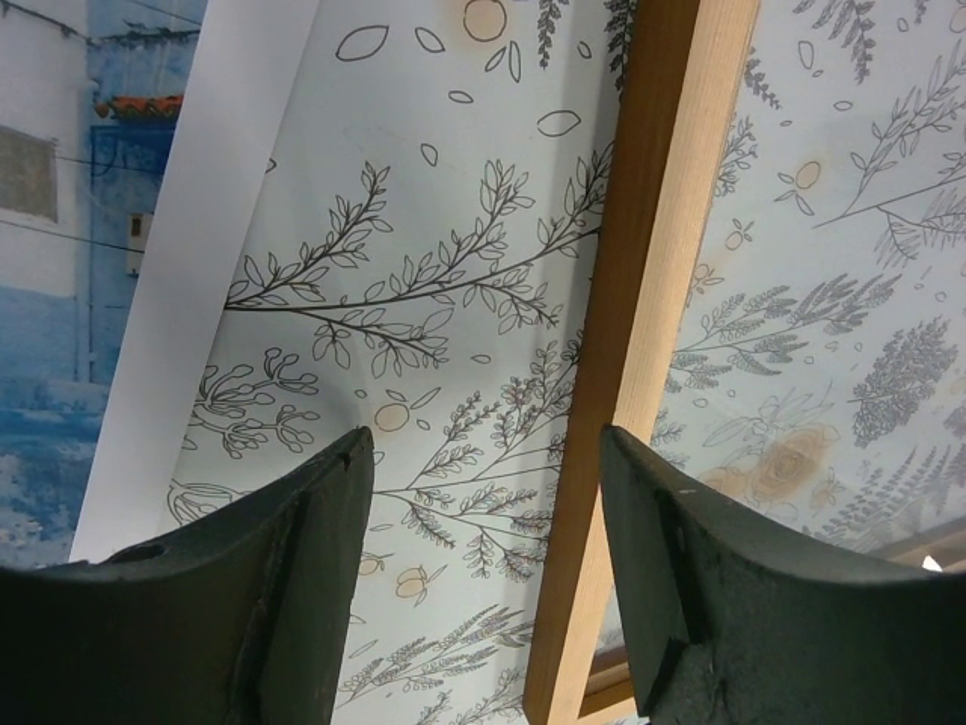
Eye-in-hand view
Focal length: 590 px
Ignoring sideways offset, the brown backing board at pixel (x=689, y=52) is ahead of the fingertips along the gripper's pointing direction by 4 cm.
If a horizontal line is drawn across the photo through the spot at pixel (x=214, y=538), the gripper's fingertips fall above it.
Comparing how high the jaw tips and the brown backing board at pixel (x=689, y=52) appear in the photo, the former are lower.
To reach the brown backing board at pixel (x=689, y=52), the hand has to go right.
